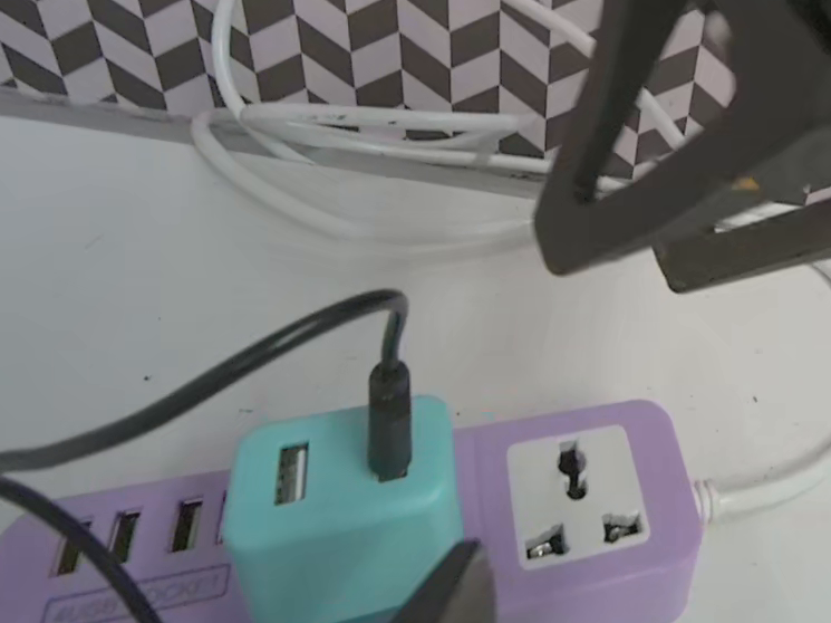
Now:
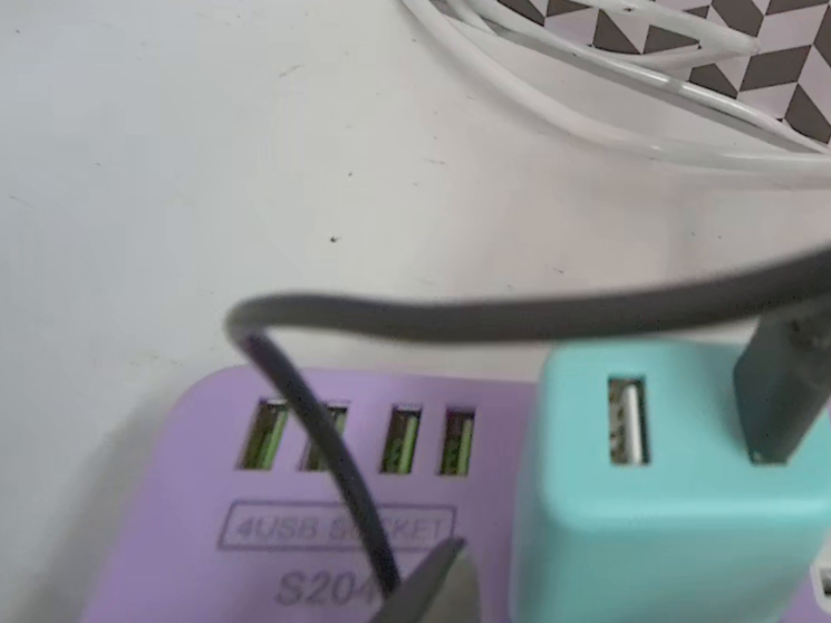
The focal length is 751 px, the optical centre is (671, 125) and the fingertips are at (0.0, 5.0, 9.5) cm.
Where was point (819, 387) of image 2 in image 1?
[396, 423]
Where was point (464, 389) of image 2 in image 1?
[221, 478]
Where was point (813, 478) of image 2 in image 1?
[426, 480]
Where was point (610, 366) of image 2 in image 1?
[282, 440]
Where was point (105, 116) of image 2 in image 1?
out of view
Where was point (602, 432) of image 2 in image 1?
[271, 486]
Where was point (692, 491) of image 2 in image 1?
[336, 510]
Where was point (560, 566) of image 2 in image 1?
[253, 584]
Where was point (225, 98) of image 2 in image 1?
[39, 276]
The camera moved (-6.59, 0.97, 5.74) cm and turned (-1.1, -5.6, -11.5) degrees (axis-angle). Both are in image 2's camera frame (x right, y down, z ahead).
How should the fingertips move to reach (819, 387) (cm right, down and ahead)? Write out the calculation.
In image 1: (396, 423)
Lens distortion: small
With the camera's turn undone = (396, 423) rotated by (1.1, 5.6, 11.5) degrees = (428, 346)
Parallax in x = 428 - 819 = -391 px
Pixels from centre = 428 - 671 = -243 px
Depth = (focal length * move right - pixels from centre * move ahead) / parallax = (751 * (-6.59) - (-243) * 5.74) / (-391) = (-4949.09 - (-1394.82)) / (-391) = -3554.27 / (-391) = 9.1 cm
Right of the camera ~ 1.8 cm
Down from the camera ~ 3.0 cm
From the fingertips = (right, down, depth) - fingertips = (1.8, 3.0, 9.1) - (0.0, 5.0, 9.5) = (1.8, -2.0, -0.4) cm
Between the fingers? no
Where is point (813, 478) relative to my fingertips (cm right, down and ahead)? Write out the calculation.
In image 1: (426, 480)
Lens distortion: small
With the camera's turn undone = (426, 480) rotated by (1.1, 5.6, 11.5) degrees = (445, 406)
Parallax in x = 445 - 813 = -368 px
Pixels from centre = 445 - 671 = -226 px
Depth = (focal length * move right - pixels from centre * move ahead) / parallax = (751 * (-6.59) - (-226) * 5.74) / (-368) = (-4949.09 - (-1297.24)) / (-368) = -3651.85 / (-368) = 9.9 cm
Right of the camera ~ 1.9 cm
Down from the camera ~ 4.3 cm
From the fingertips = (right, down, depth) - fingertips = (1.9, 4.3, 9.9) - (0.0, 5.0, 9.5) = (1.9, -0.7, 0.4) cm
Between the fingers? maybe
